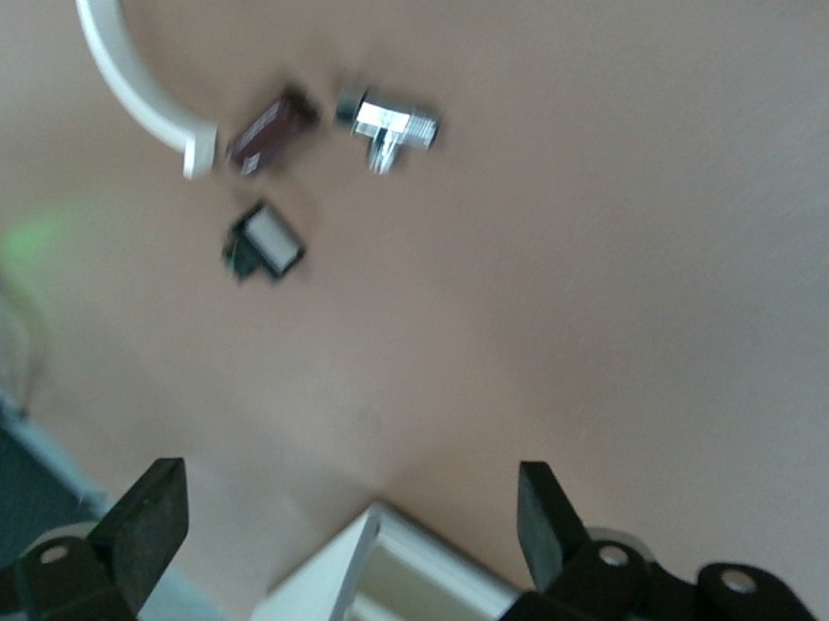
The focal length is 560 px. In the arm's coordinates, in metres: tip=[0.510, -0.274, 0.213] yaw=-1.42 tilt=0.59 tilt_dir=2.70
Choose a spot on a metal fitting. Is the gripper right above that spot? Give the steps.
Metal fitting: pixel (392, 122)
Going straight down, the gripper lands at: (493, 196)
Gap right in the image ≈ -0.057 m
Gap up in the image ≈ 0.045 m
Image right, in the arm's axes = (cos(yaw), sin(yaw)) = (cos(-1.42), sin(-1.42)) = (0.150, -0.989)
Image up, in the arm's axes = (-sin(yaw), cos(yaw)) = (0.989, 0.150)
Move = gap right · image right + gap up · image up = -0.057 · (0.150, -0.989) + 0.045 · (0.989, 0.150) = (0.036, 0.063) m
Target = tip + move = (0.510, -0.274) + (0.036, 0.063) = (0.546, -0.211) m
Distance to move = √(0.036² + 0.063²) = 0.073 m
Lined up (within 0.02 m)? 0.073 ≥ 0.02, so no
